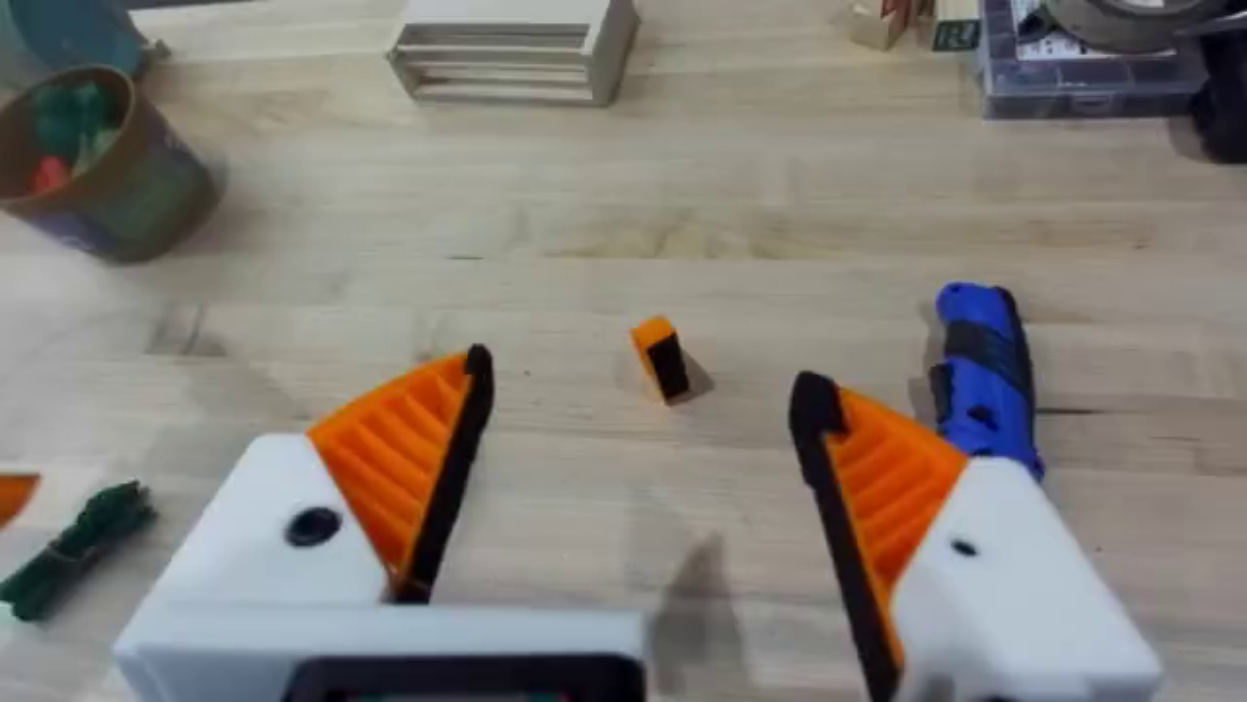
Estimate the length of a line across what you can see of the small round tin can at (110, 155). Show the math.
Actual span ≈ 12.6 cm
Opposite edges: (32, 225), (161, 112)
Apparent span = √((161 − 32)² + (225 − 112)²) = 171 px
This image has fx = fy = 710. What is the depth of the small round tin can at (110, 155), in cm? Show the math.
Distance = focal length × actual span ÷ apparent span = 710 × 12.6 ÷ 171 = 52.3 cm
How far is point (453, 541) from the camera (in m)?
0.443
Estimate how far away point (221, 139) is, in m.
0.654
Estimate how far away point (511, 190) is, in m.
0.564
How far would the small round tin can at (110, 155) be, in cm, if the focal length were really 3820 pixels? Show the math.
Distance = focal length × actual span ÷ apparent span = 3820 × 12.6 ÷ 171 = 281.5 cm
